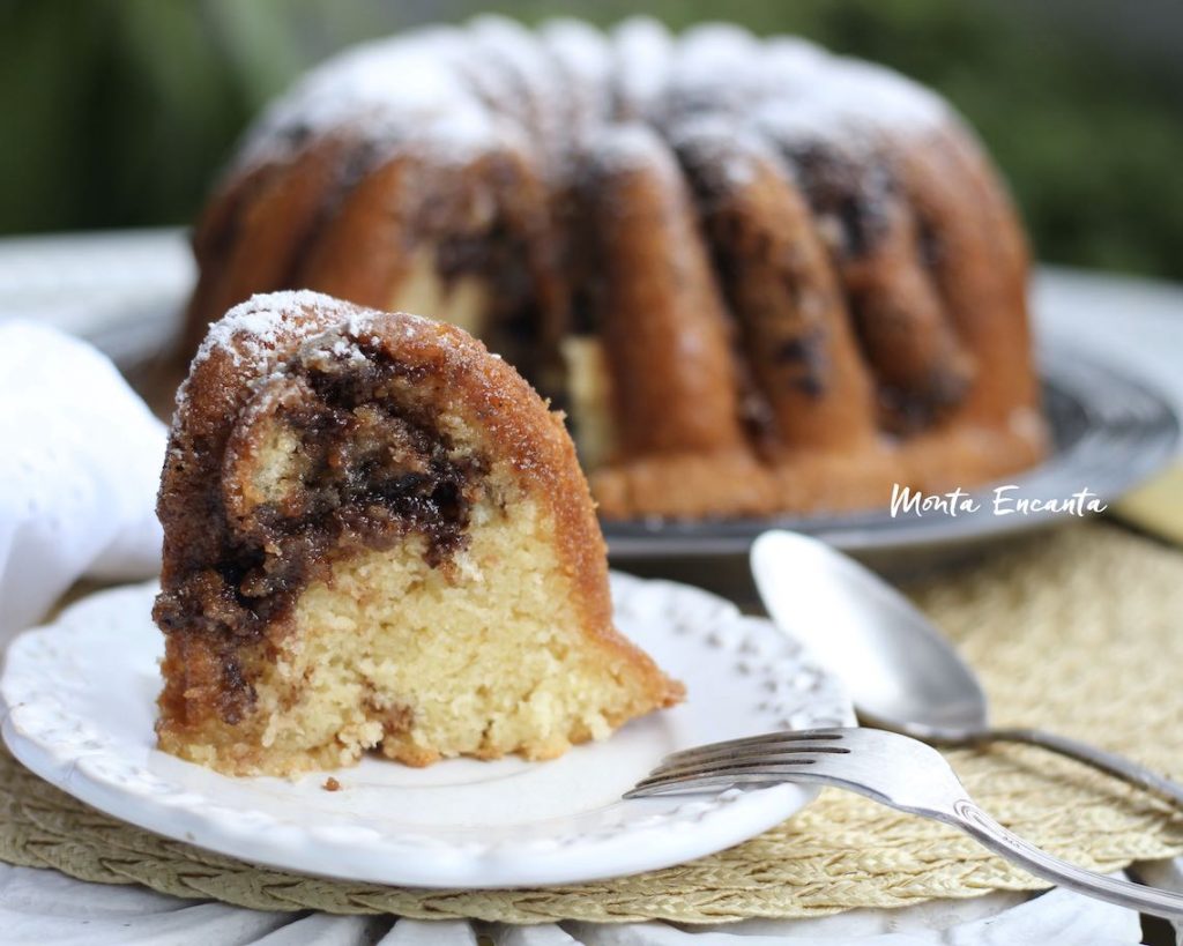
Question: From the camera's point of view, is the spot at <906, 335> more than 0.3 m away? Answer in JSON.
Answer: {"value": true}

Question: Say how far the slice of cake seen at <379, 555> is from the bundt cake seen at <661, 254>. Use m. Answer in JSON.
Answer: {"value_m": 0.180}

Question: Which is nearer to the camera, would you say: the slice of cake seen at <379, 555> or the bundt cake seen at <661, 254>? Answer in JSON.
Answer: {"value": "slice of cake"}

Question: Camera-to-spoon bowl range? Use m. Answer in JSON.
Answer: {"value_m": 0.456}

